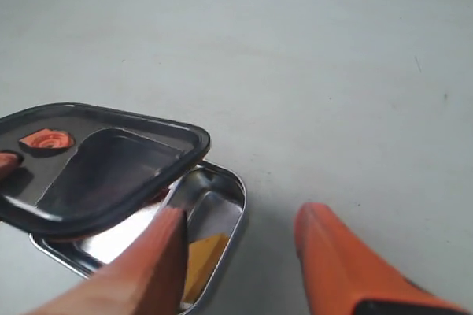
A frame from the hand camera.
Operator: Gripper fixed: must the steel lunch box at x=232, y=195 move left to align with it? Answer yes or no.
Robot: no
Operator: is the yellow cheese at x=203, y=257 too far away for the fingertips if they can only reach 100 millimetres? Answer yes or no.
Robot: yes
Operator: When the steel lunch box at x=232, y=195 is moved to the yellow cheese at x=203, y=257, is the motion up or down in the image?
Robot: down
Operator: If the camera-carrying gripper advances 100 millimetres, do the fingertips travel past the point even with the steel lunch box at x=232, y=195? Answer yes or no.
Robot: no
